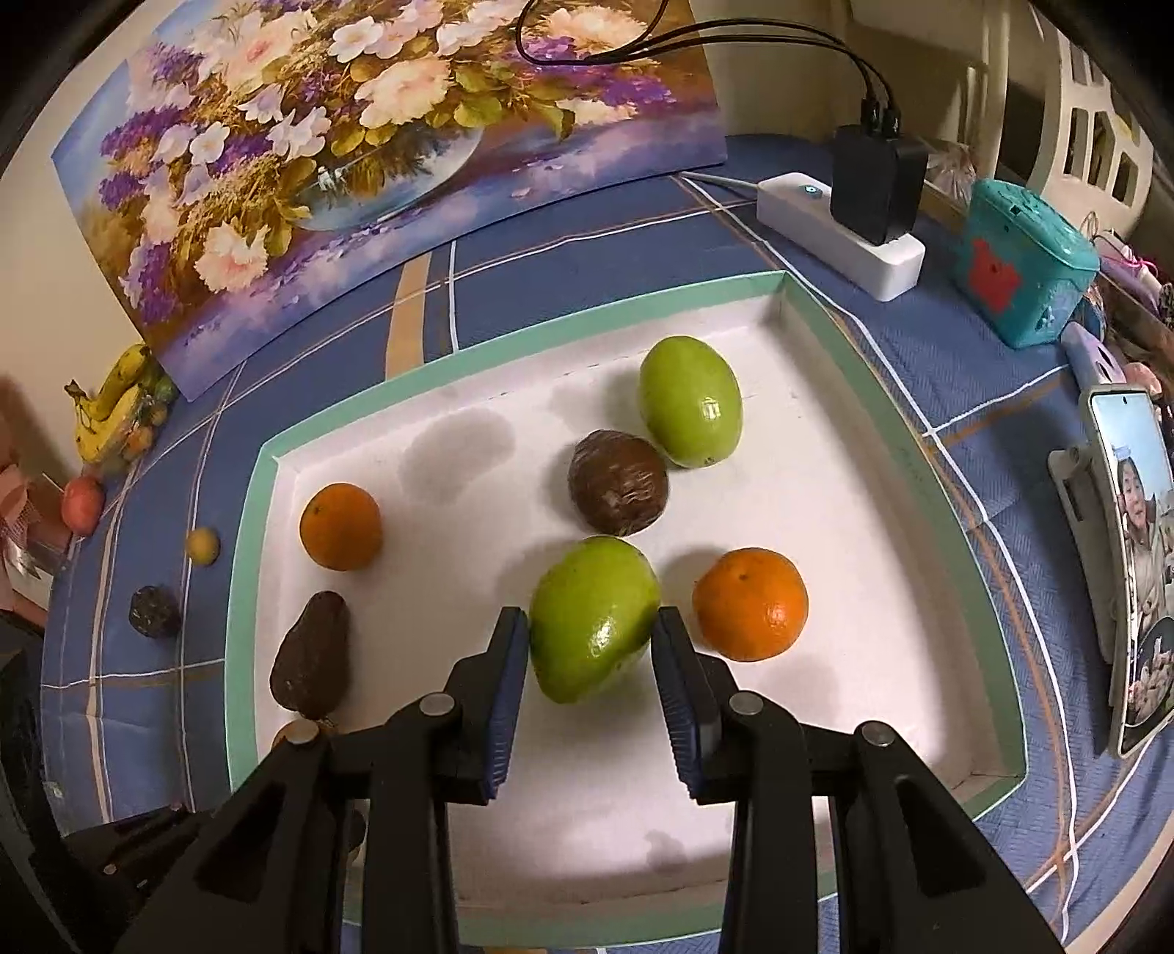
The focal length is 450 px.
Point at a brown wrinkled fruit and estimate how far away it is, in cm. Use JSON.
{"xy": [618, 481], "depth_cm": 14.4}
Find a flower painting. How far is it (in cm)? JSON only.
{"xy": [381, 147], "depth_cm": 23.7}
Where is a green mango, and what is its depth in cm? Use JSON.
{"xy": [592, 630], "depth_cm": 11.0}
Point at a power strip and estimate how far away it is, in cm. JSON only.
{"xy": [841, 235], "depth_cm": 19.2}
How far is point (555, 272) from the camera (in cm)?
25.1
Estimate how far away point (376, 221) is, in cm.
28.2
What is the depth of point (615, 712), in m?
0.137
